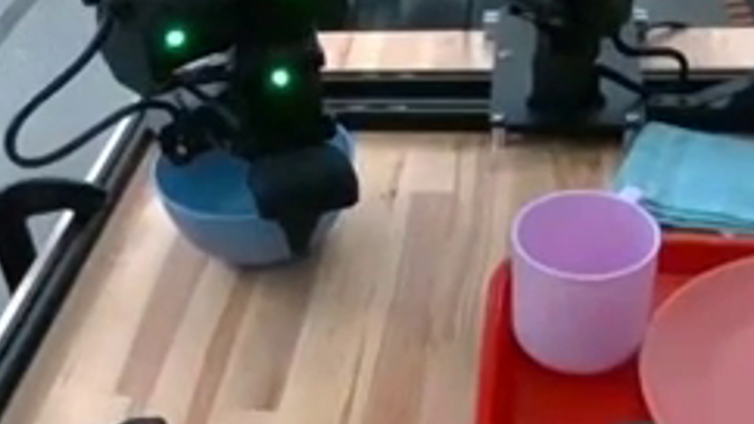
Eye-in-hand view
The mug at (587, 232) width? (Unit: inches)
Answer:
3.2 inches
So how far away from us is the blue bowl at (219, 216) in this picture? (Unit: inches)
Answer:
27.5 inches
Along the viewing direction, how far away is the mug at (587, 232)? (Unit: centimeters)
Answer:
64.0 centimeters
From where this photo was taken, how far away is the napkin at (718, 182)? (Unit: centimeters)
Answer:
77.5 centimeters
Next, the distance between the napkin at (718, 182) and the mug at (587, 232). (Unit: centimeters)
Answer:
19.8 centimeters
